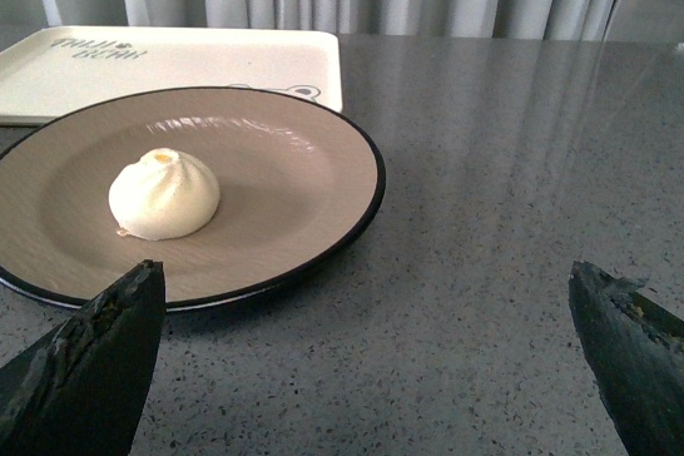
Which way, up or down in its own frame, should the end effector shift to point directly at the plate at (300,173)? Down.
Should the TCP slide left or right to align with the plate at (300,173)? Left.
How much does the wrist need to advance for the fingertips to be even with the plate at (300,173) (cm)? About 20.0 centimeters.
